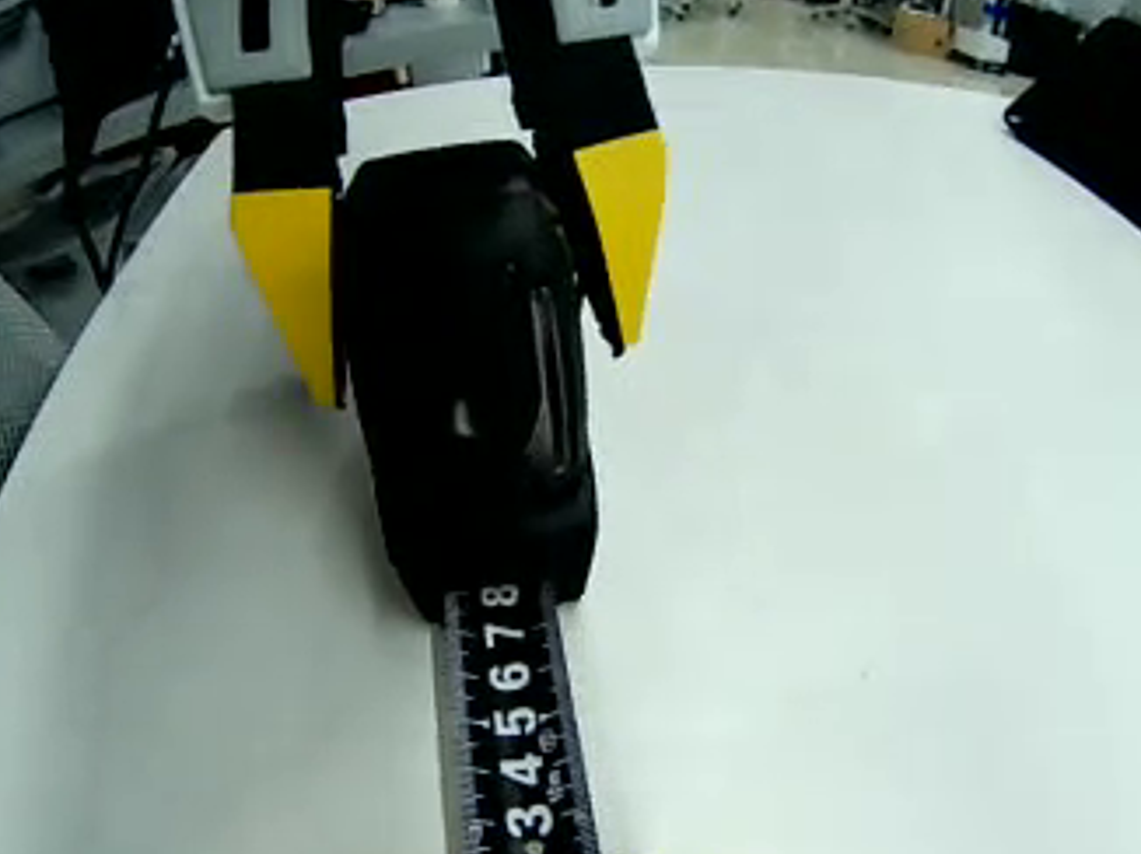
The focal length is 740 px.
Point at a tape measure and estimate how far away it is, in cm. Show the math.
Pixel: (509, 705)
Edges: (456, 801), (584, 784)
Size in pixels = √((584 − 456)² + (801 − 784)²) = 129 px
Real size ≈ 2.3 cm
Distance from the camera = focal length × real size / size in pixels = 740 × 2.3 / 129 = 13.2 cm
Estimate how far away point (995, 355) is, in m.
0.221
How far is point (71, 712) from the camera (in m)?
0.153
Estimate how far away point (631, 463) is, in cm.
19.4
